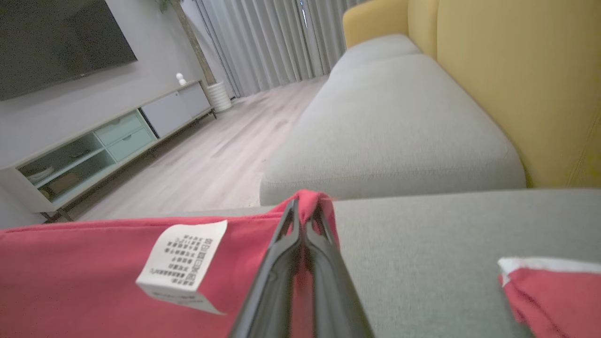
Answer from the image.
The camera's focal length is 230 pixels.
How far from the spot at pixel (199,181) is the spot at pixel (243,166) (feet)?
1.0 ft.
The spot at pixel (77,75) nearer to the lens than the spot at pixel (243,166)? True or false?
False.
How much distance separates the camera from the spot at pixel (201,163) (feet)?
5.8 ft.
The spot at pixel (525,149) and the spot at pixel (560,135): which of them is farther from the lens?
The spot at pixel (525,149).
